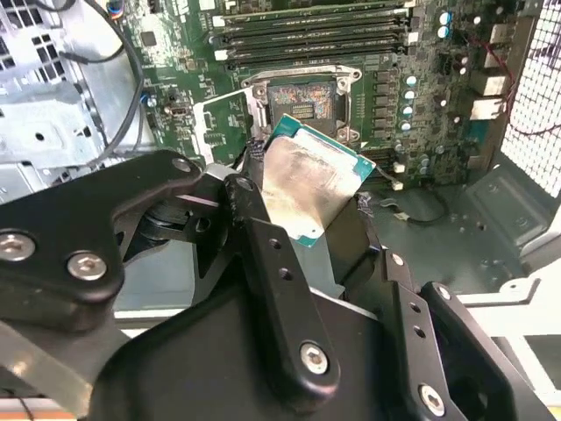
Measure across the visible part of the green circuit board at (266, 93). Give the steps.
True size: about 28.0 cm
Edge pixels: (146, 93), (470, 93)
Apparent size = 470 - 146 = 324 px
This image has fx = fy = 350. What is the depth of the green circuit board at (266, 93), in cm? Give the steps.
Depth = focal length * true size / apparent size = 350 * 28.0 / 324 = 30.2 cm
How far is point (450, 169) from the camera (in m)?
0.344
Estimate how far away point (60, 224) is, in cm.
6.5
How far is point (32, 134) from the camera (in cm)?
24.3
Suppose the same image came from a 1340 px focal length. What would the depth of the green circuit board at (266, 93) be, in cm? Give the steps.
Depth = focal length * true size / apparent size = 1340 * 28.0 / 324 = 115.8 cm
